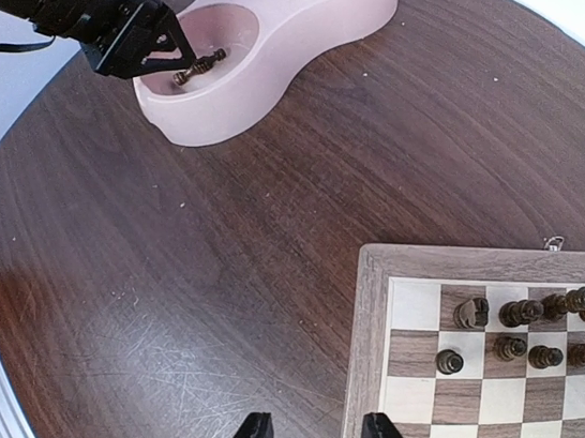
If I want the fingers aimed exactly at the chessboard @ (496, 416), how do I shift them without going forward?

Right by 11.4 cm / down by 9.1 cm

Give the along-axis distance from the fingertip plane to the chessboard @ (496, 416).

Approx. 6.6 cm

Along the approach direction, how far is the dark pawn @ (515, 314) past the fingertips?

Approx. 8.8 cm

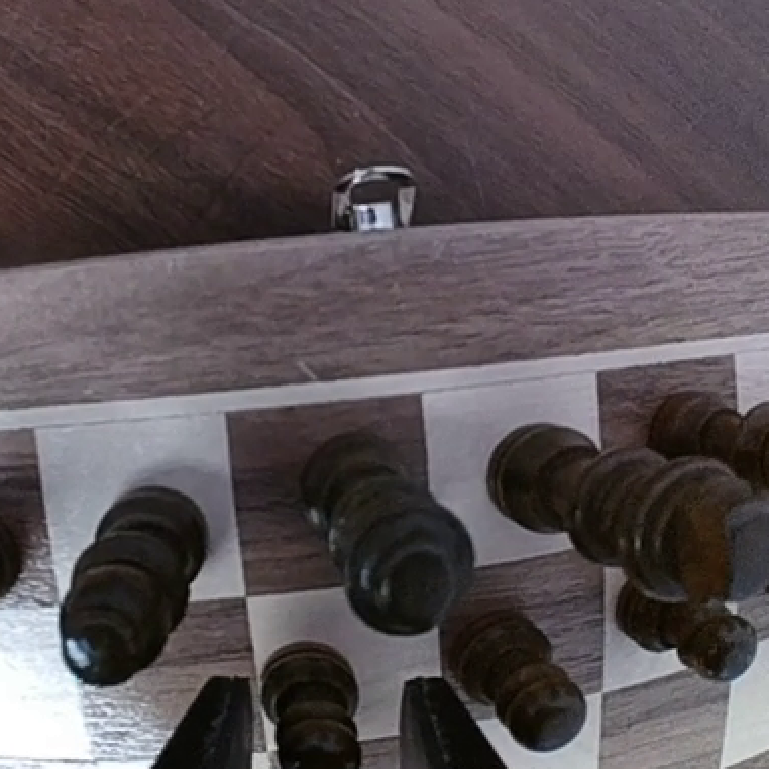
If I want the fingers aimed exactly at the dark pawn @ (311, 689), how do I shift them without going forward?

Left by 0.2 cm / up by 0.1 cm

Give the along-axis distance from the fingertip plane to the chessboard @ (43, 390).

Approx. 2.8 cm

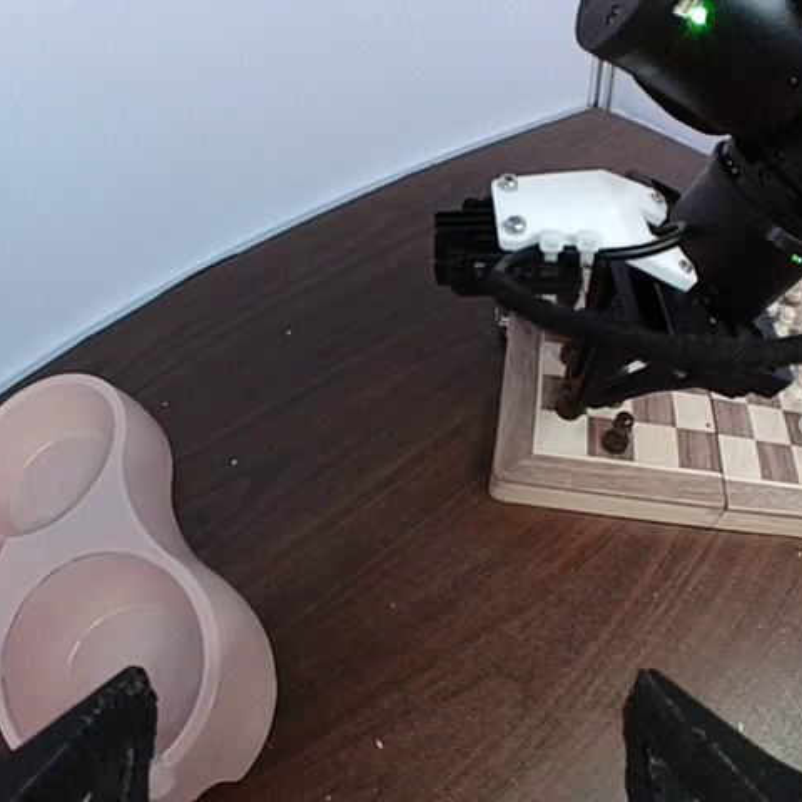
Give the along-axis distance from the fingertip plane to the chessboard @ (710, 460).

Approx. 20.8 cm

